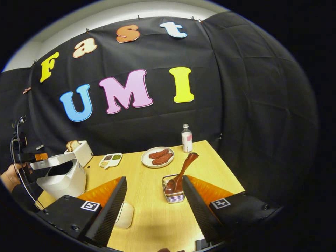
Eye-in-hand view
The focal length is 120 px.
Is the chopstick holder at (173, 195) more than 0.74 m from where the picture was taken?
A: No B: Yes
A
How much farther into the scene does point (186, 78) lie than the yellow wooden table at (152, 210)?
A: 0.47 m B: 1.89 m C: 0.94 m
A
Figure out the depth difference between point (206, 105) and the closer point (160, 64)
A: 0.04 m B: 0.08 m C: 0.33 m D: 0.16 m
D
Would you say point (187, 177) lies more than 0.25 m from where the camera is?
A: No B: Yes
A
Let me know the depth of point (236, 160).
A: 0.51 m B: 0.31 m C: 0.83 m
C
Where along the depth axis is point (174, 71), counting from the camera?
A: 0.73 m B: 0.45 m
A
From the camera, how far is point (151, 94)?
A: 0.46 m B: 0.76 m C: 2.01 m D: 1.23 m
B
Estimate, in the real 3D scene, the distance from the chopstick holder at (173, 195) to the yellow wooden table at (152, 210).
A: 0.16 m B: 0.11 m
B
